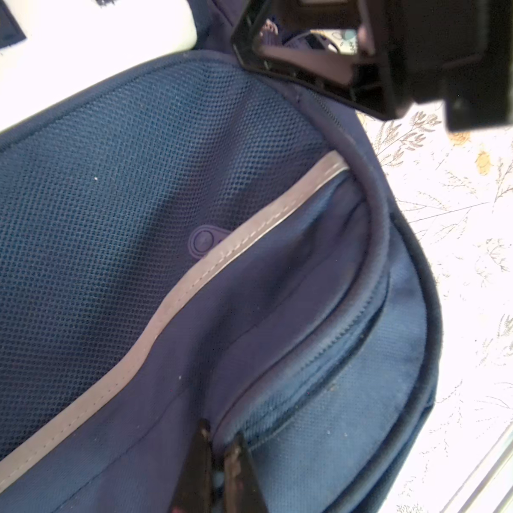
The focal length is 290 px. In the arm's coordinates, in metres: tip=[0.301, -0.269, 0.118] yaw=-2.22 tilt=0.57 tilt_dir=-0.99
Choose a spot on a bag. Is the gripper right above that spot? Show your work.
Bag: at (154, 264)
Where the gripper would land: (198, 394)
Error right in the image ≈ -0.020 m
Error up in the image ≈ 0.055 m
Image right, in the arm's axes = (cos(yaw), sin(yaw)) = (cos(-2.22), sin(-2.22)) = (-0.605, -0.797)
Image up, in the arm's axes = (-sin(yaw), cos(yaw)) = (0.797, -0.605)
Move = error right · image right + error up · image up = -0.020 · (-0.605, -0.797) + 0.055 · (0.797, -0.605) = (0.056, -0.017) m
Goal = tip + move = (0.301, -0.269) + (0.056, -0.017) = (0.357, -0.286) m
Distance to move = √(0.056² + (-0.017)²) = 0.059 m
Lined up (within 0.02 m)? 0.059 ≥ 0.02, so no
